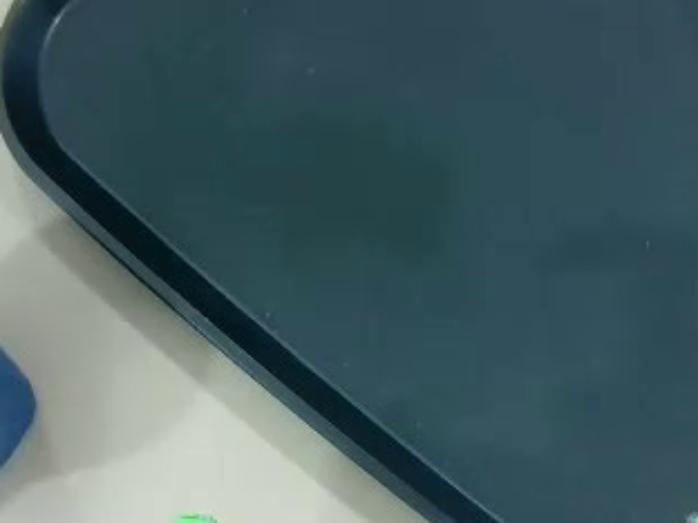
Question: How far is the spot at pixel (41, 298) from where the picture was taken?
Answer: around 25.8 cm

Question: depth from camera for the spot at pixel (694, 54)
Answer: around 29.1 cm

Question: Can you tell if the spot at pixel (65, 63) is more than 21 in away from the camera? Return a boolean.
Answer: false

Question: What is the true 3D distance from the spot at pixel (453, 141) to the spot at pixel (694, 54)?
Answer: around 10.8 cm

